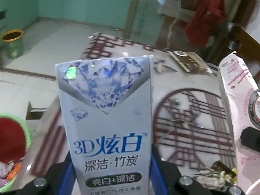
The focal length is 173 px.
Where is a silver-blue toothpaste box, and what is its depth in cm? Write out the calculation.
Pixel: (108, 136)
Endpoints: (69, 149), (151, 143)
Size in pixels = sqrt((151 - 69)^2 + (149 - 143)^2) = 82 px
True size: about 4.5 cm
Depth = focal length * true size / size in pixels = 173 * 4.5 / 82 = 9.5 cm
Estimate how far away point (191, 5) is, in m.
0.854
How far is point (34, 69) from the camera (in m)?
1.576
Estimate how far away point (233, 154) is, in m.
0.379
